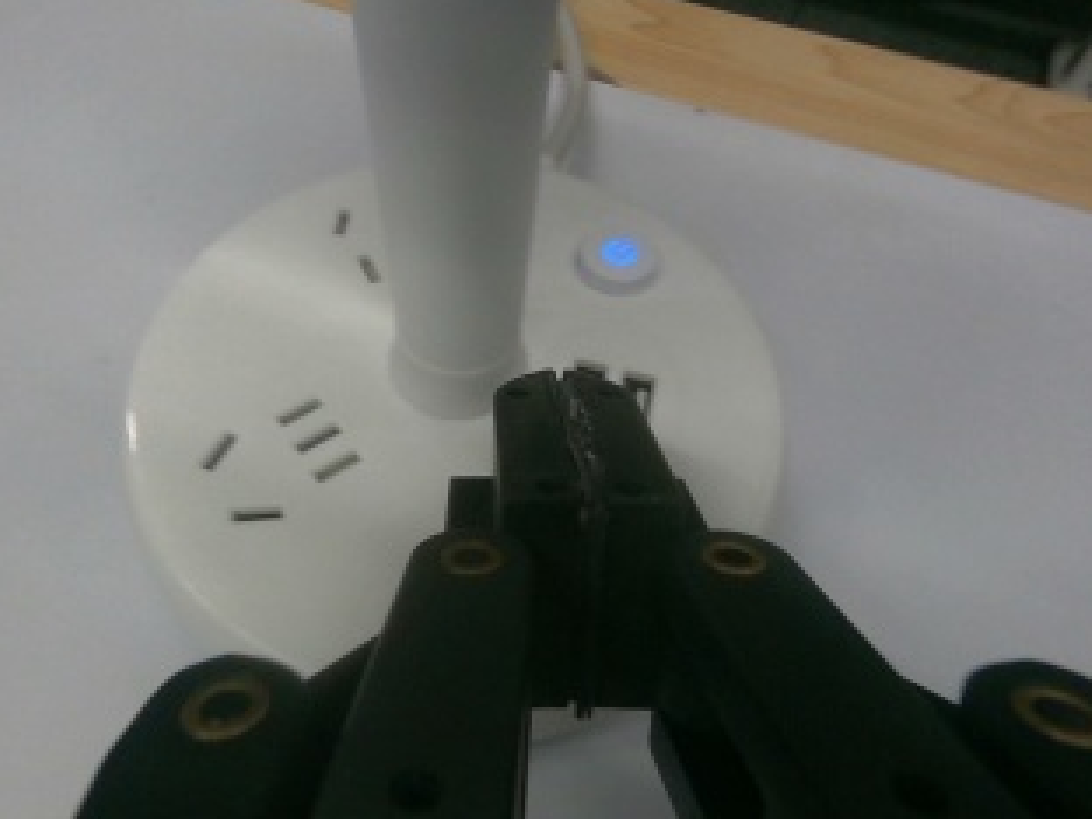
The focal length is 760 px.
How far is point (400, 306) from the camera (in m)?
0.12
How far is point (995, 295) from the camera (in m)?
0.19
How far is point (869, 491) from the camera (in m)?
0.16
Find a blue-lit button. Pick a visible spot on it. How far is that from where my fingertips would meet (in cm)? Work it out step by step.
Where the fingertips would meet: at (542, 442), depth ≈ 11.2 cm
Blue-lit button: at (614, 253), depth ≈ 15.0 cm
Ahead = object depth − fingertip depth = 15.0 − 11.2 = 3.8 cm
Right of the fingertips ≈ 1.7 cm
Down from the fingertips ≈ -3.5 cm
Total distance = √(ahead² + right² + down²) = √(3.8² + 1.7² + (-3.5)²) = 5.4 cm
